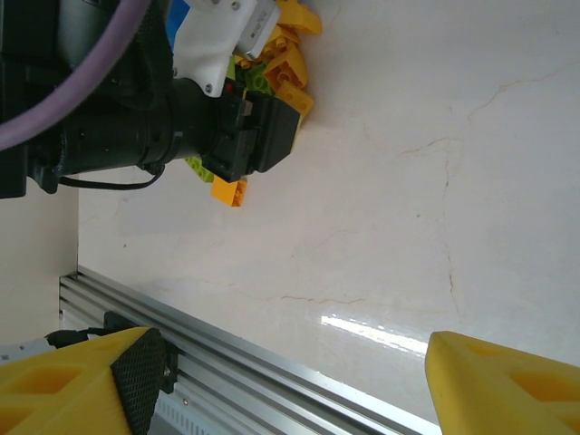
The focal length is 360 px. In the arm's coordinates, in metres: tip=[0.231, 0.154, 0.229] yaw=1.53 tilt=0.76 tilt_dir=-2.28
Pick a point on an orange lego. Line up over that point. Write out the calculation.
Orange lego: at (230, 194)
Going straight down, the gripper lands at: (465, 257)
Error right in the image ≈ -0.238 m
Error up in the image ≈ 0.051 m
Image right, in the arm's axes = (cos(yaw), sin(yaw)) = (cos(1.53), sin(1.53)) = (0.041, 0.999)
Image up, in the arm's axes = (-sin(yaw), cos(yaw)) = (-0.999, 0.041)
Move = error right * image right + error up * image up = -0.238 * (0.041, 0.999) + 0.051 * (-0.999, 0.041) = (-0.061, -0.236) m
Goal = tip + move = (0.231, 0.154) + (-0.061, -0.236) = (0.170, -0.082) m
Length of the move = sqrt((-0.061)^2 + (-0.236)^2) = 0.244 m
Already lined up (within 0.02 m)? 0.244 >= 0.02, so no
